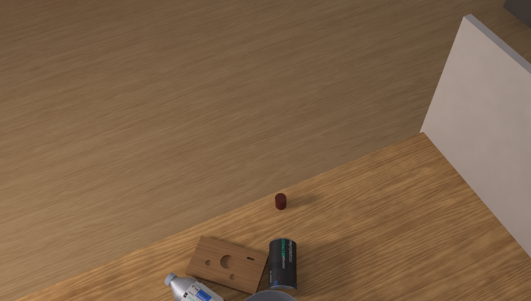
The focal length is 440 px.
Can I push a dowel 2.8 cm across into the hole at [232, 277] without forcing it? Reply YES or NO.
NO.
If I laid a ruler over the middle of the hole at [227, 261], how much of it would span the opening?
3.5 cm.
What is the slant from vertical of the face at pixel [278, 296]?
11°.
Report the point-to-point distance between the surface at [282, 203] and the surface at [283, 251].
14.9 cm.
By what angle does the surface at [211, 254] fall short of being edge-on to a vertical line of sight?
90°.
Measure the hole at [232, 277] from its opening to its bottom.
0.4 cm.
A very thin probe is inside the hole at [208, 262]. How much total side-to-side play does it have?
1.5 cm.
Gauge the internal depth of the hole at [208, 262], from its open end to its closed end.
0.5 cm.
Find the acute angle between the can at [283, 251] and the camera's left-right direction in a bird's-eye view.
88°.
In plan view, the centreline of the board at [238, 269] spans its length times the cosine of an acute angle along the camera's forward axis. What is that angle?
67°.
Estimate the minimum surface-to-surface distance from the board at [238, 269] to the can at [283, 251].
0.7 cm.
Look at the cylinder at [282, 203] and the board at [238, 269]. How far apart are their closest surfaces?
13.4 cm.
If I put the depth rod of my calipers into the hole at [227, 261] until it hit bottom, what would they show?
0.8 cm.
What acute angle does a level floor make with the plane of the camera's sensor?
36°.
